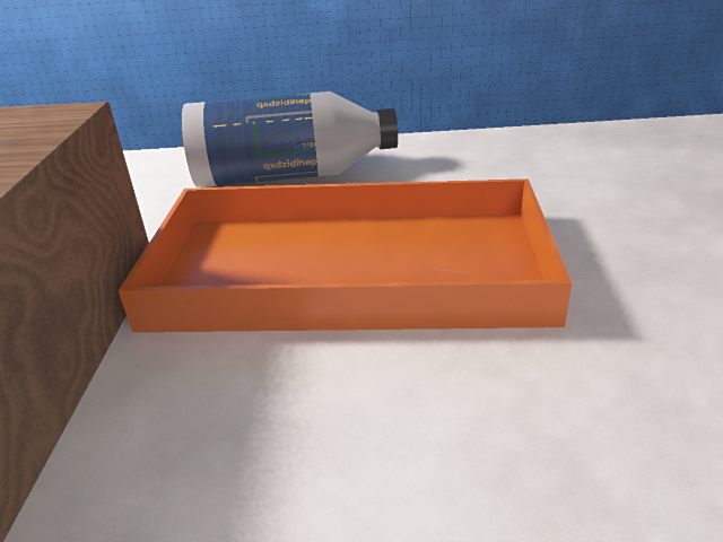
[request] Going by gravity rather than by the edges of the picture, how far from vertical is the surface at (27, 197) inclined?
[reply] 0°
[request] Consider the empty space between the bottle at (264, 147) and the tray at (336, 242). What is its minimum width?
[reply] 3 cm
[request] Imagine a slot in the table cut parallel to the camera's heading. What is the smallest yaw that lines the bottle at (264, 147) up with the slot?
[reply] 86°
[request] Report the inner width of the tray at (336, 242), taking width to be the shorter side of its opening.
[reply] 11 cm
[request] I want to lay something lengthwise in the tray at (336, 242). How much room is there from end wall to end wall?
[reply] 22 cm
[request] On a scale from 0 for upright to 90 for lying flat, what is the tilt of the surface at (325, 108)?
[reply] 56°
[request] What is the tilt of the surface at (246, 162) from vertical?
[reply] 7°
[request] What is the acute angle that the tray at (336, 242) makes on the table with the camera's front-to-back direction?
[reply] 85°
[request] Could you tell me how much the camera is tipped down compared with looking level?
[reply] 34°
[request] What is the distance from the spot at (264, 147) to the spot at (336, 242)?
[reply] 10 cm
